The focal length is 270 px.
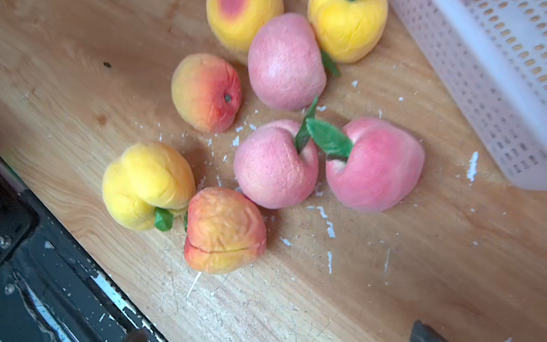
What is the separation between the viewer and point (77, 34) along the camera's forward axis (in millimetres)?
408

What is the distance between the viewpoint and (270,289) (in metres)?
0.25

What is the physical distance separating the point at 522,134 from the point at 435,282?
0.13 metres

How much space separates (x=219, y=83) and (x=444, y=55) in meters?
0.20

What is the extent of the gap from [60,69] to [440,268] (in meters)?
0.52

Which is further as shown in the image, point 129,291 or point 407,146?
point 129,291

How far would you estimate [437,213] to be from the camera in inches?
9.58

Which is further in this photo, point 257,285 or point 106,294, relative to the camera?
point 106,294

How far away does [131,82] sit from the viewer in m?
0.36

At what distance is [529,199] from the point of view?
23.2 cm

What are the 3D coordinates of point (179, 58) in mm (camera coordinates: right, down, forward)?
(-120, -133, 358)

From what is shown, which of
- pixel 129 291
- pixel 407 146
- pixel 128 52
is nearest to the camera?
pixel 407 146

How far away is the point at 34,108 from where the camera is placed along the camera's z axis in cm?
38.0

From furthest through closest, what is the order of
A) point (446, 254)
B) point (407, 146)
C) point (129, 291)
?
point (129, 291) → point (446, 254) → point (407, 146)

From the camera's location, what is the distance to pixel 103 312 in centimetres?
27.8

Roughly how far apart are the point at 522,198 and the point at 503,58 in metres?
0.14

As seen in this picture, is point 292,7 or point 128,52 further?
point 128,52

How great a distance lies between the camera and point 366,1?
25.0 centimetres

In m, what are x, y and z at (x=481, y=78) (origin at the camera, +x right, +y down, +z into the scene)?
(0.155, -0.064, 0.200)

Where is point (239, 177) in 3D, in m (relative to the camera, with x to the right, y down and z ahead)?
(-0.029, 0.006, 0.232)

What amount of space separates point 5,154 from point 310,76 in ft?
1.33

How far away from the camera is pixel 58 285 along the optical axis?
0.972 feet

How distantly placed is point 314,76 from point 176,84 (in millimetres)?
131
